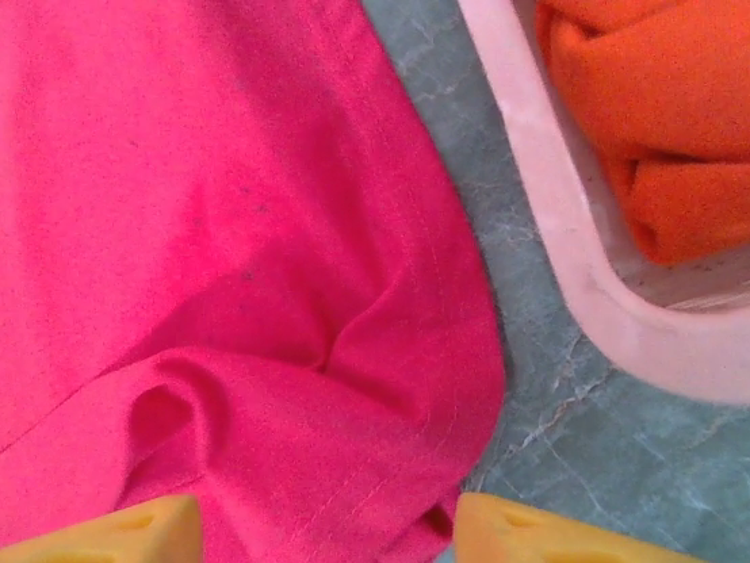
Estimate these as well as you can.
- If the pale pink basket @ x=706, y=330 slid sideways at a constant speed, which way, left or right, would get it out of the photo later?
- left
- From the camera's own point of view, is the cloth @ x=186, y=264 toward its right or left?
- left
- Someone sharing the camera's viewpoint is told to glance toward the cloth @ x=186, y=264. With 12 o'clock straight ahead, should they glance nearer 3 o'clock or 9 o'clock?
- 9 o'clock
